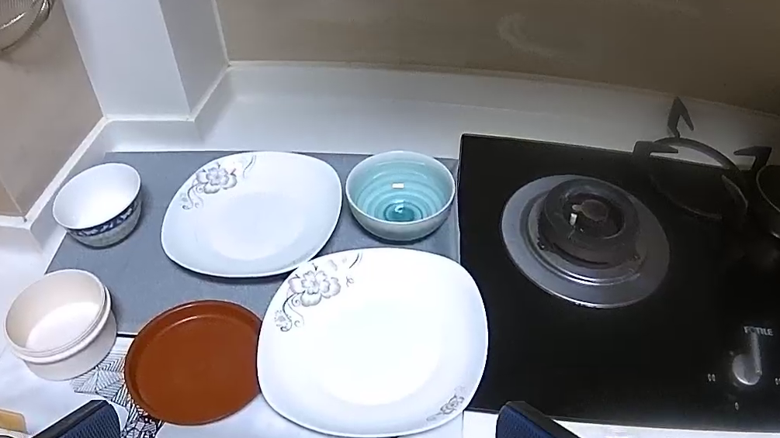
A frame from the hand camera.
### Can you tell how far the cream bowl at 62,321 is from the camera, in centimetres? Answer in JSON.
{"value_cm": 61.6}

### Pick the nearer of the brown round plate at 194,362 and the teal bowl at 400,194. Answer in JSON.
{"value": "brown round plate"}

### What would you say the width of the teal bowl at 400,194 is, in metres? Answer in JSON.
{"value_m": 0.123}

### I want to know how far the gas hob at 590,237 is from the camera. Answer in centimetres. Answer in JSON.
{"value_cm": 57.8}

